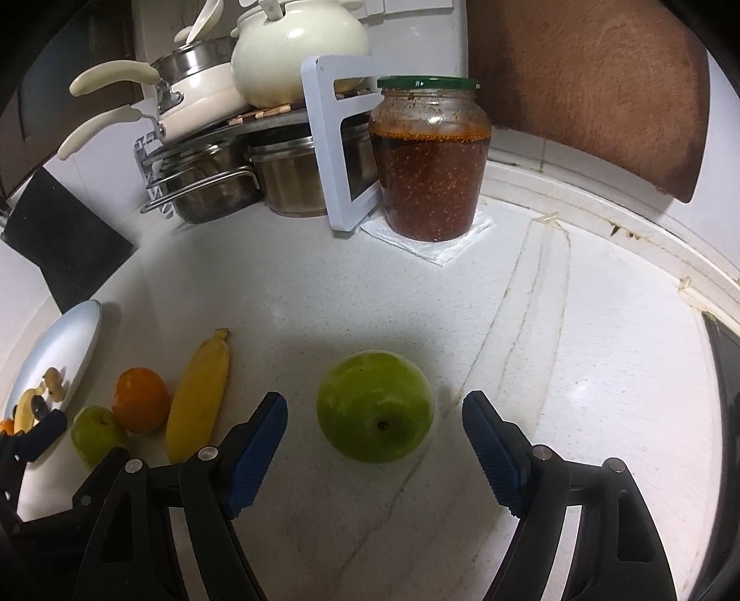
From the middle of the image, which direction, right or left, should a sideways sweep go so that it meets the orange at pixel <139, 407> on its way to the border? Left.
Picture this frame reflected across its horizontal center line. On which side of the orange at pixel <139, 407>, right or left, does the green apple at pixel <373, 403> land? Right.
